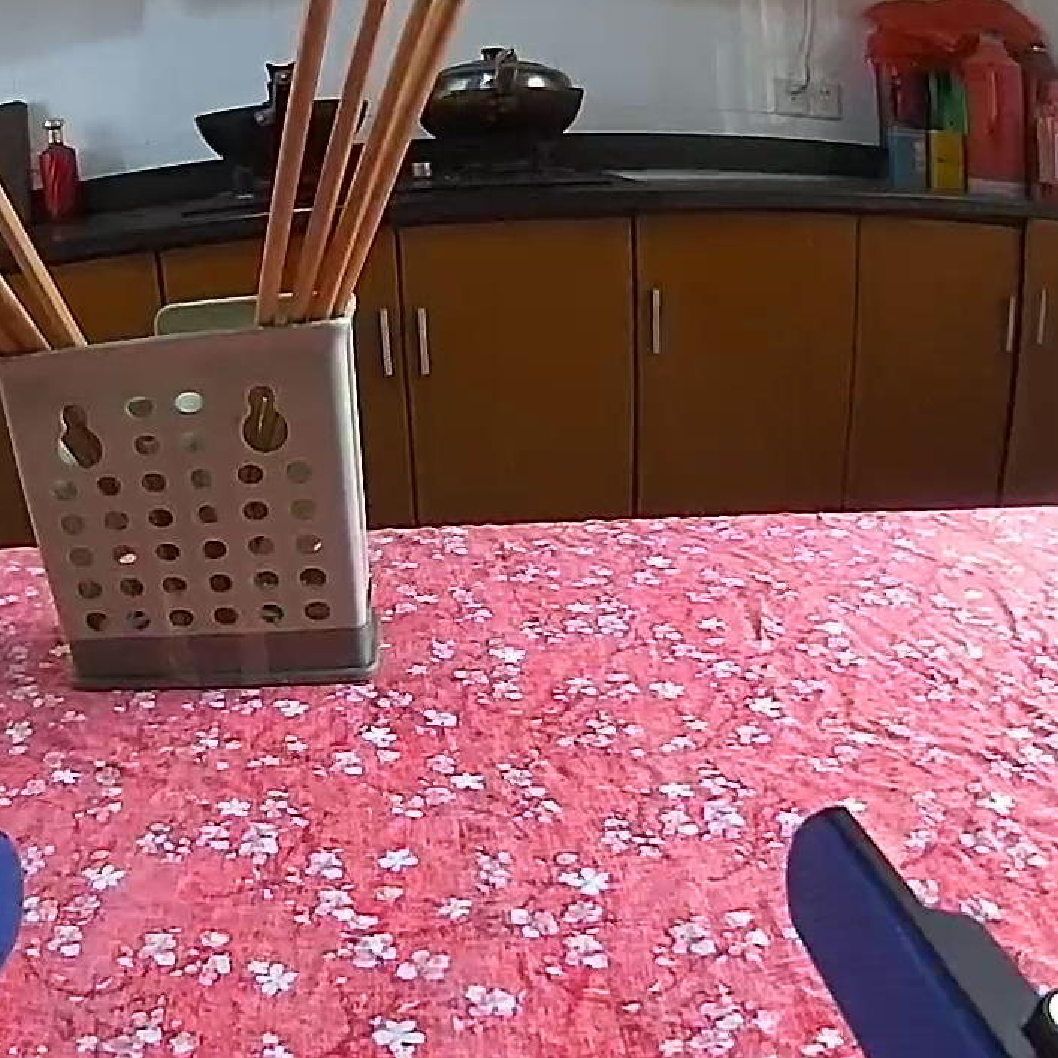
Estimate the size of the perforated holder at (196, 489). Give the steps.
Real size ≈ 15.3 cm
Opposite edges: (168, 307), (200, 684)
Apparent size = √((200 − 168)² + (684 − 307)²) = 378 px
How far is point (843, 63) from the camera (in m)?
1.73
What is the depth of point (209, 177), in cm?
180.9
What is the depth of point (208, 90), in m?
1.74
